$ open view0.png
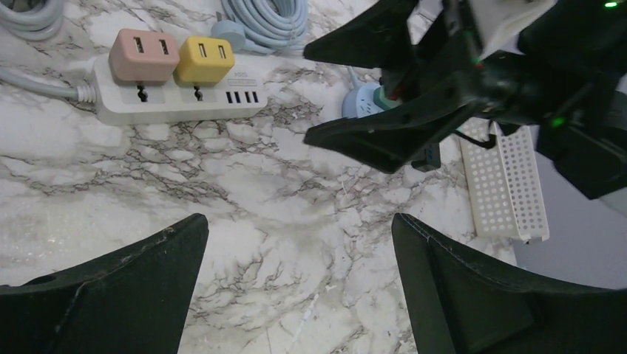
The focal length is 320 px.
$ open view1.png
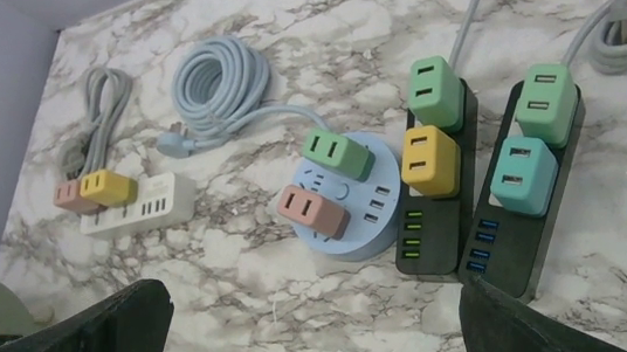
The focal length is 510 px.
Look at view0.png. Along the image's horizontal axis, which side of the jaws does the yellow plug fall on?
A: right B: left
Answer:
B
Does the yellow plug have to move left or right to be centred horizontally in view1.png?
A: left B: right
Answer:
A
